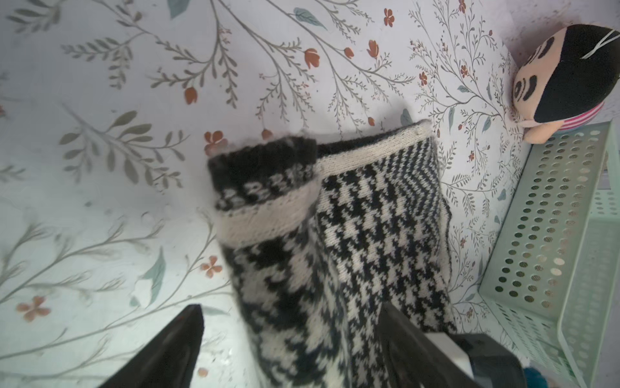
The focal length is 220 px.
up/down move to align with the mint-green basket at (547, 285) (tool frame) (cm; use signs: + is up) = -13.6
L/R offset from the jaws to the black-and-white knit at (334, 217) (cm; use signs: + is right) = +3.3
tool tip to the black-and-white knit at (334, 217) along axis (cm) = 9.0
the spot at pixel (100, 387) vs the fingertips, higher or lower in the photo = lower
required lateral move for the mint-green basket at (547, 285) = right
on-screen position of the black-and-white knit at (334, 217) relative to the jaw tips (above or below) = above
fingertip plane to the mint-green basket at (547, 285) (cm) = 13.5
